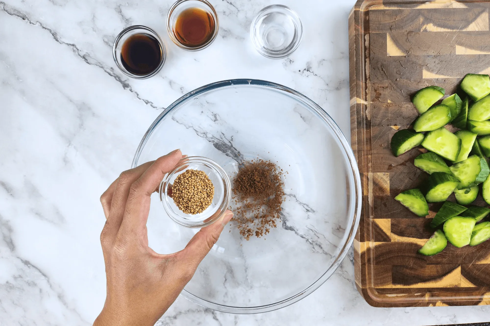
The segment joining the small bowl of dark soy sauce at <139, 52> and the large clear glass bowl at <303, 206> has a length of 10 inches.
Measured from the camera, the large clear glass bowl at <303, 206> is 17 inches away.
The camera sees the sliced cucumber piece at <443, 143> at a depth of 17 inches.
In this image, the depth of the surface at <281, 76> is roughly 18 inches.
The camera's distance to the small bowl of dark soy sauce at <139, 52> comes out to 18 inches.
The range from the camera to the rim of glass bowl at <354, 184> is 16 inches.
Seen from the camera, the pile of brown sugar at <257, 197> lies at a depth of 16 inches.
